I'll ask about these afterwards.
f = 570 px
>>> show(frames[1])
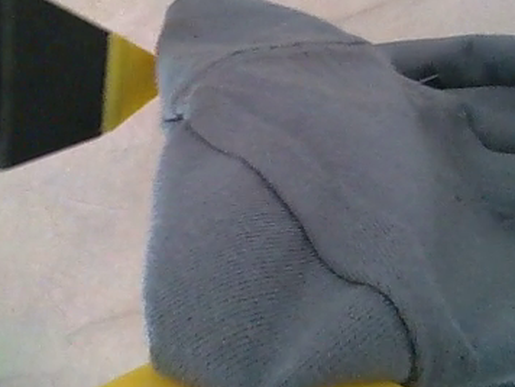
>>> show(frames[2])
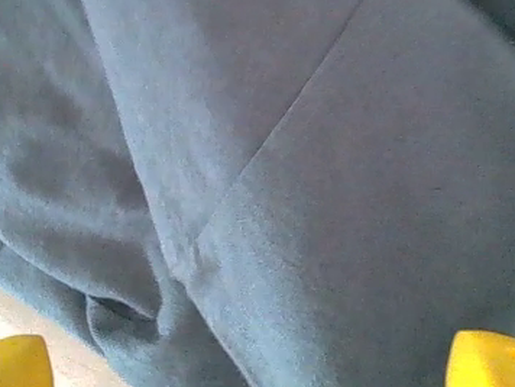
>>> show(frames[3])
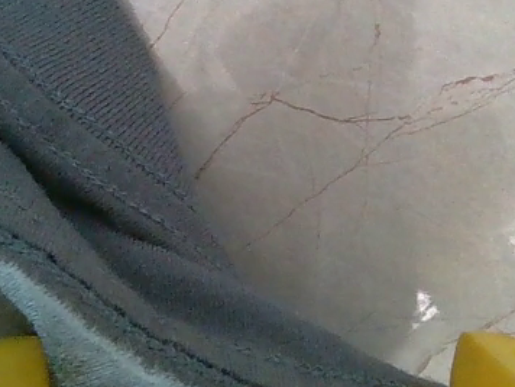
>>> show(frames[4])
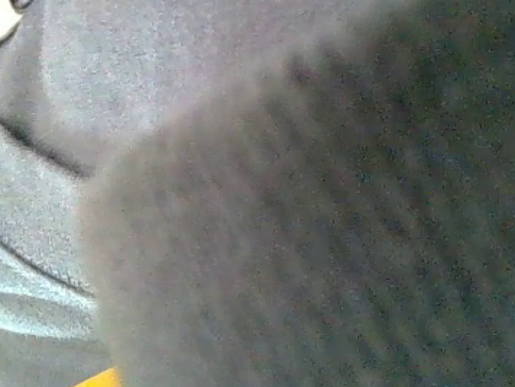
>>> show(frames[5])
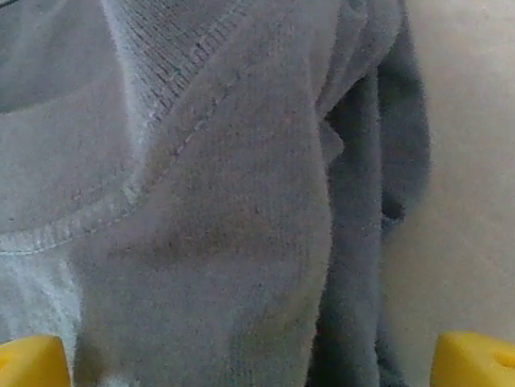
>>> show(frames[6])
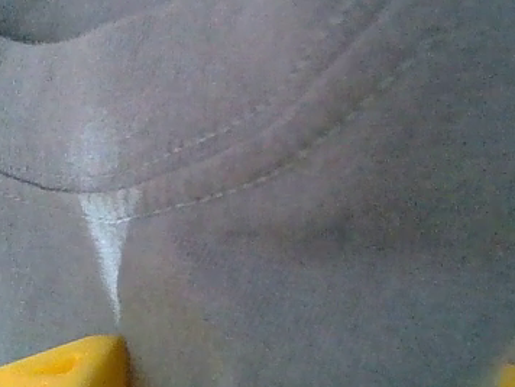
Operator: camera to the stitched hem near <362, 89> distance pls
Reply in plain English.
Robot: The stitched hem near <362, 89> sits 7.9 cm from the camera.
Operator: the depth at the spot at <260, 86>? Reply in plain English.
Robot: As far as I can tell, the spot at <260, 86> is 8.5 cm from the camera.
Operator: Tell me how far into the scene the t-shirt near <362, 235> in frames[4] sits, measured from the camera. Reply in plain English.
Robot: In camera coordinates, the t-shirt near <362, 235> in frames[4] has a depth of 5.5 cm.
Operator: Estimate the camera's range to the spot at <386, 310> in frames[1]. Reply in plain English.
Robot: In camera coordinates, the spot at <386, 310> in frames[1] has a depth of 7.8 cm.
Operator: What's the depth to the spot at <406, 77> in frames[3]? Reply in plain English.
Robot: The z-distance from the camera to the spot at <406, 77> in frames[3] is 11.0 cm.
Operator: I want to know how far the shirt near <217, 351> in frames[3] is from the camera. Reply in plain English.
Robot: The shirt near <217, 351> in frames[3] appears at a camera distance of 8.9 cm.
